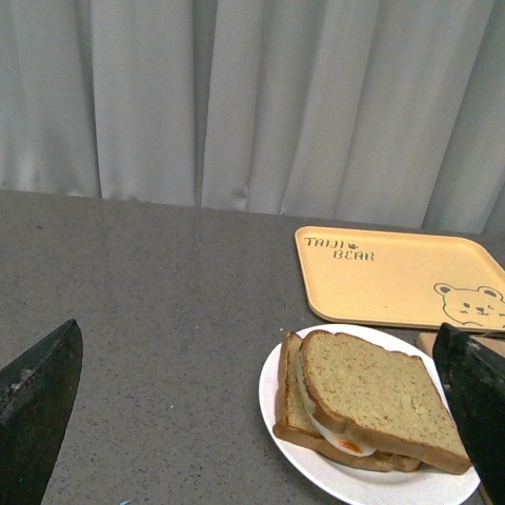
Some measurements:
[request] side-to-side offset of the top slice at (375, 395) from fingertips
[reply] Looks like 12.1 centimeters right.
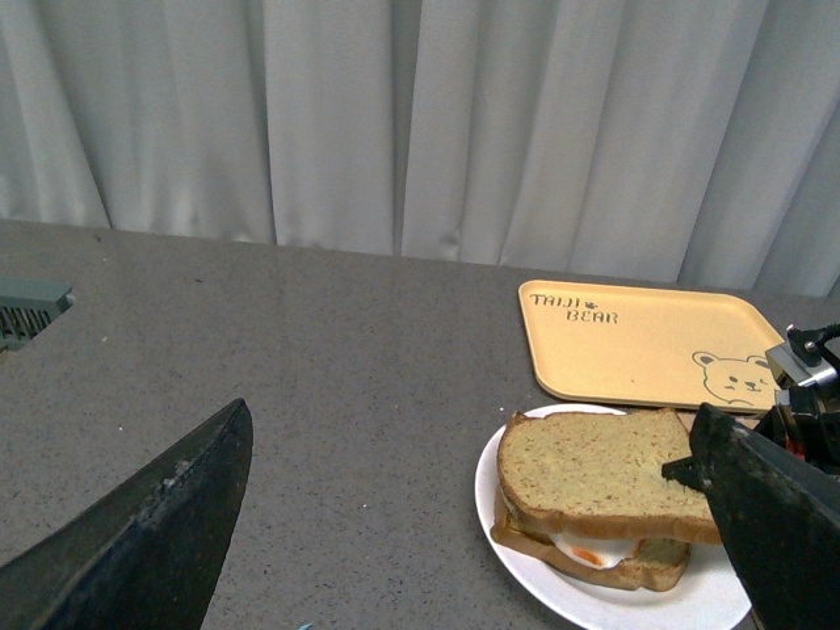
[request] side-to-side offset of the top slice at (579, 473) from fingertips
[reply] Looks like 9.7 centimeters right.
